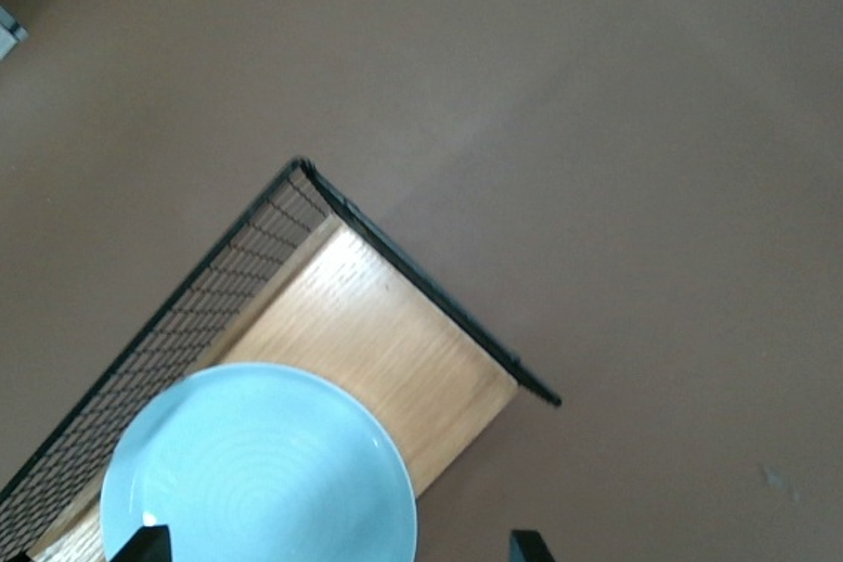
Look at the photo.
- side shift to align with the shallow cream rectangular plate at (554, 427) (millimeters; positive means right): not in this picture
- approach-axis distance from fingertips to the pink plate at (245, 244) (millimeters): not visible
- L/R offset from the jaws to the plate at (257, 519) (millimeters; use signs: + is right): -62
